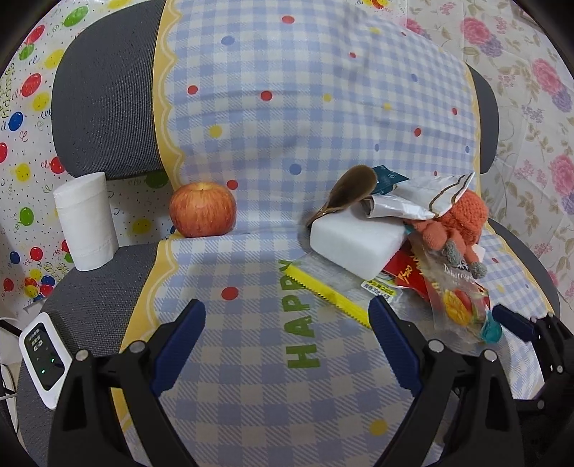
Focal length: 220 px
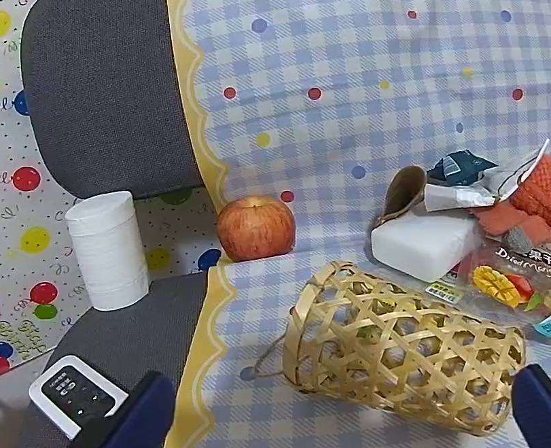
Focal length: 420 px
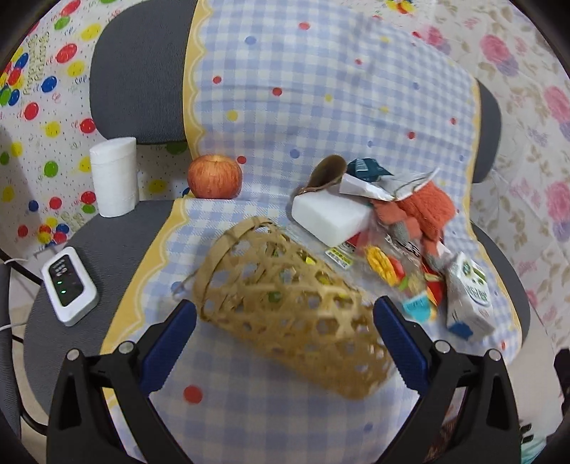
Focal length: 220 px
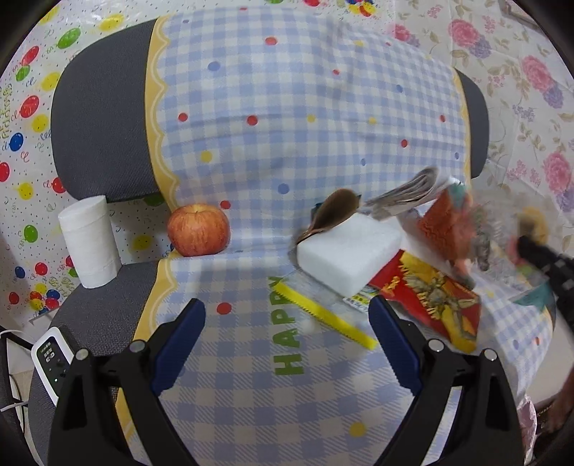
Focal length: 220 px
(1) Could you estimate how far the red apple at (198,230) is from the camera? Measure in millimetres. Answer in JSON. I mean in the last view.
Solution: {"result_mm": 243}
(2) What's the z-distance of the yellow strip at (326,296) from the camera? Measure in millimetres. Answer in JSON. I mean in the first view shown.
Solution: {"result_mm": 174}
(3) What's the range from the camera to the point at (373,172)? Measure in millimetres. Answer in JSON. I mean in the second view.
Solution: {"result_mm": 440}
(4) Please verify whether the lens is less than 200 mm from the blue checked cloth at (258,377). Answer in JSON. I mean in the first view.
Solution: {"result": true}
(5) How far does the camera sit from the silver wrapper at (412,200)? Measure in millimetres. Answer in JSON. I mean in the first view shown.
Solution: {"result_mm": 190}
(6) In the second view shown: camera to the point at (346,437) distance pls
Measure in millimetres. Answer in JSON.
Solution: {"result_mm": 241}
